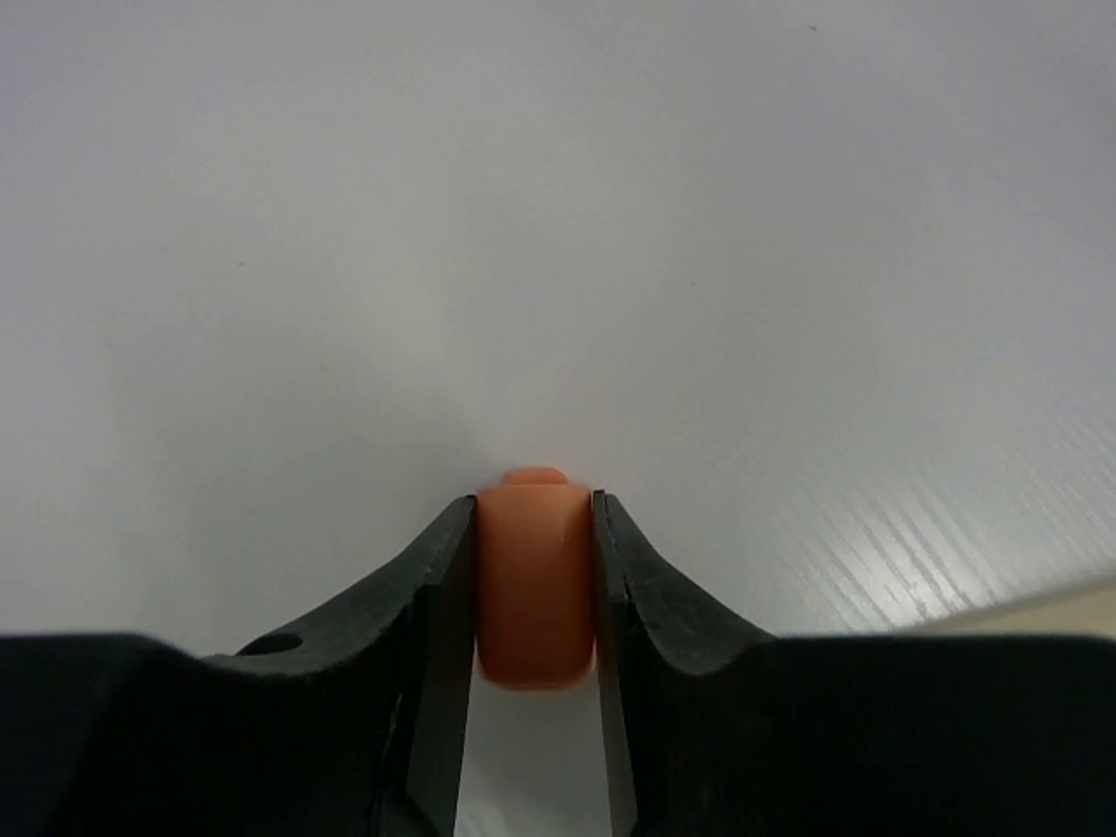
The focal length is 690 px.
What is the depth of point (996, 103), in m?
0.156
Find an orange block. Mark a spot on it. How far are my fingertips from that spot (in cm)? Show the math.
Where the fingertips would meet: at (537, 513), depth ~ 14.9 cm
Orange block: at (532, 518), depth ~ 13.2 cm
Forward = object depth - fingertip depth = 13.2 - 14.9 = -1.7 cm
Right of the fingertips ~ 0.0 cm
Down from the fingertips ~ -0.1 cm
Total distance = sqrt(forward**2 + right**2 + down**2) = sqrt((-1.7)**2 + 0.0**2 + (-0.1)**2) = 1.7 cm
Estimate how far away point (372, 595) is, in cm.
9.3
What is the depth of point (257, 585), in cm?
15.6
